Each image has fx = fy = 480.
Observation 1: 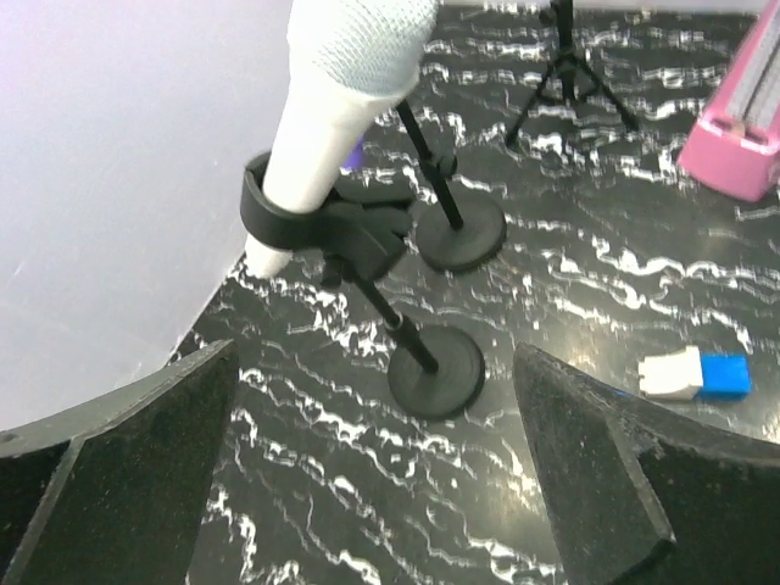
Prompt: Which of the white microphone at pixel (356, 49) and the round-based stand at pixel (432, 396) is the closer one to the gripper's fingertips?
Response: the white microphone

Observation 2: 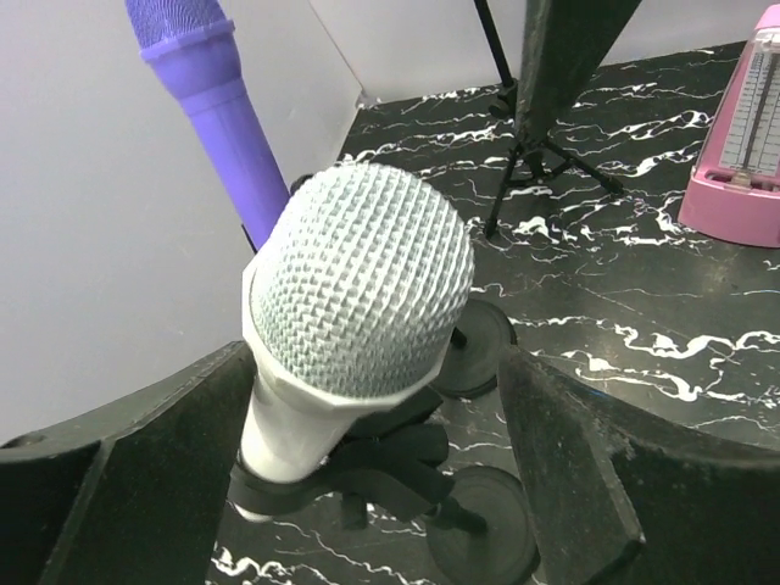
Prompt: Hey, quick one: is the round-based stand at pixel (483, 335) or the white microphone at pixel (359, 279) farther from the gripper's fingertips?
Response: the round-based stand

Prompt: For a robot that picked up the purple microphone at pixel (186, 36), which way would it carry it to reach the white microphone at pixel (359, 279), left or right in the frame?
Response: right

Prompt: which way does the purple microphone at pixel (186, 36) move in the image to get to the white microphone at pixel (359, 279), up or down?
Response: down

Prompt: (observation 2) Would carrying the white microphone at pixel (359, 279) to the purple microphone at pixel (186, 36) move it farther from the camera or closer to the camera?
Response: farther

